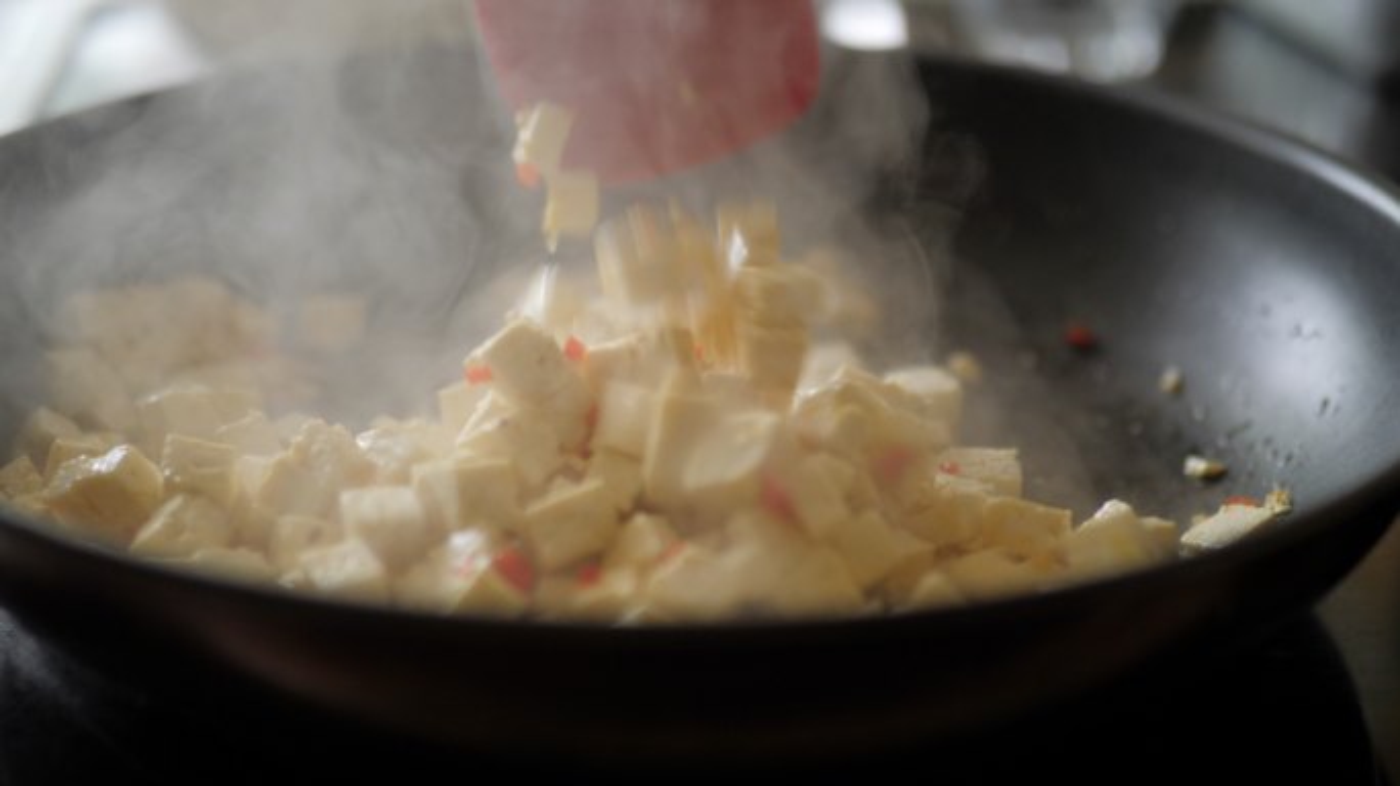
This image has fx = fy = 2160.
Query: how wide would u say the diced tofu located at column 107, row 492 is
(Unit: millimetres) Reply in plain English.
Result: The true width of the diced tofu located at column 107, row 492 is 18 millimetres.
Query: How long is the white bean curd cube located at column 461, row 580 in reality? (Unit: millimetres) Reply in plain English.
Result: The span of the white bean curd cube located at column 461, row 580 along its longest direction is 19 millimetres.
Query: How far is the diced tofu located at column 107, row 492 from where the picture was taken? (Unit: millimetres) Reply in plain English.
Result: In camera coordinates, the diced tofu located at column 107, row 492 has a depth of 334 millimetres.
